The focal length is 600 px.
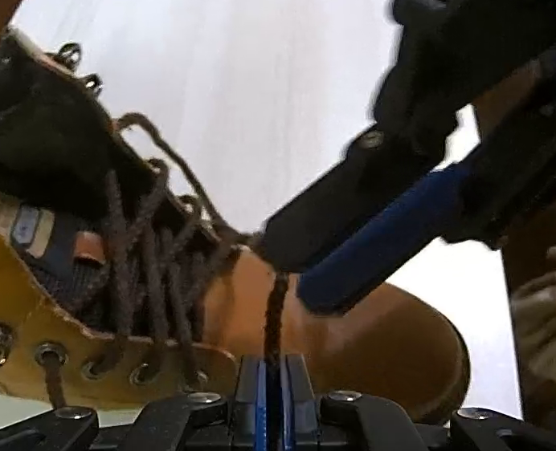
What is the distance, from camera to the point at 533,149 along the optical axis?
183mm

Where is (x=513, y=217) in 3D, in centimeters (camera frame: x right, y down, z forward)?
(8.1, -0.3, 19.8)

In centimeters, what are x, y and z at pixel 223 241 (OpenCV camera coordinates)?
(-2.3, 0.7, 25.7)

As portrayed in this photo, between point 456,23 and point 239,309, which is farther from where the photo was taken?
point 239,309

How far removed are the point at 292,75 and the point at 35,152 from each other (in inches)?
10.60

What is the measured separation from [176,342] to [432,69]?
0.433 feet

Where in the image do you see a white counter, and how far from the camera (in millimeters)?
[235, 32], 489 millimeters

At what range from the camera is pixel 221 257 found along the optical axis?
252mm

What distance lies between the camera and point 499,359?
33.3 centimetres

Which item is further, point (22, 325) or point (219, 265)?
point (219, 265)

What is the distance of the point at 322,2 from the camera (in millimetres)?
517

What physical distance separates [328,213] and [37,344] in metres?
0.101

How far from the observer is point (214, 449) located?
0.309ft

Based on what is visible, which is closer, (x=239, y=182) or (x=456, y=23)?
(x=456, y=23)

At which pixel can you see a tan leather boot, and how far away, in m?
(138,273), 0.223 m

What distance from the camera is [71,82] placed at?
19.7 centimetres

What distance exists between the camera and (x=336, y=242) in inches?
6.76

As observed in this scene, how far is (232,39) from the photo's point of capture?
48.5 cm

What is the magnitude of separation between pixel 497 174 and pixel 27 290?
0.150 meters
